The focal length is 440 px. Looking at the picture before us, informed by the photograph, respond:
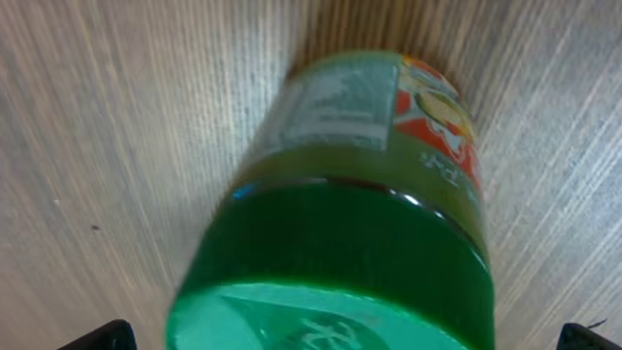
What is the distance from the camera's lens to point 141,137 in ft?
0.568

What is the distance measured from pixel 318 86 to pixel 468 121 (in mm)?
45

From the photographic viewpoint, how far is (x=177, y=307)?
3.13 inches

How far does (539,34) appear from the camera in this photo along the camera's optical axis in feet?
0.369

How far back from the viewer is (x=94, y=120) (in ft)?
0.568

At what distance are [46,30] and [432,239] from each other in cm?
14.5

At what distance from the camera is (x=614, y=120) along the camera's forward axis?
0.122 metres

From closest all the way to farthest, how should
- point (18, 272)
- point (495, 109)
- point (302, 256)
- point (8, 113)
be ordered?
point (302, 256) → point (495, 109) → point (8, 113) → point (18, 272)

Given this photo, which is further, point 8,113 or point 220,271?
point 8,113

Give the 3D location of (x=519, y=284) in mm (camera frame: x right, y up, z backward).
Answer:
(89, -47, -178)

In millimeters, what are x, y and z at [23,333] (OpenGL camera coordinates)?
(-214, -118, -338)

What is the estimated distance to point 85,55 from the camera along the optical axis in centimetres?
15.4

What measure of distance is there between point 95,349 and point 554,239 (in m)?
0.152

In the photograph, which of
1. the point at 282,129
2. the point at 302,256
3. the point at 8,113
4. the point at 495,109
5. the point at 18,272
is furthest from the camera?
the point at 18,272

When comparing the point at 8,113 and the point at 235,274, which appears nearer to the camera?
the point at 235,274

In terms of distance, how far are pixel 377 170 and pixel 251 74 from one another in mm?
78

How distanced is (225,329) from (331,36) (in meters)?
0.086

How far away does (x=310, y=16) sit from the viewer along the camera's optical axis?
12.6 centimetres

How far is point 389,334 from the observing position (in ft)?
0.226

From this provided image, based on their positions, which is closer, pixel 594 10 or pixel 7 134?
pixel 594 10

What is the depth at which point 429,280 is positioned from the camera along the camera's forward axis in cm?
6.8

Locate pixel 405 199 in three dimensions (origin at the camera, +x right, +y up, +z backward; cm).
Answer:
(1.7, -0.4, -7.6)

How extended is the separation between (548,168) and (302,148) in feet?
0.313
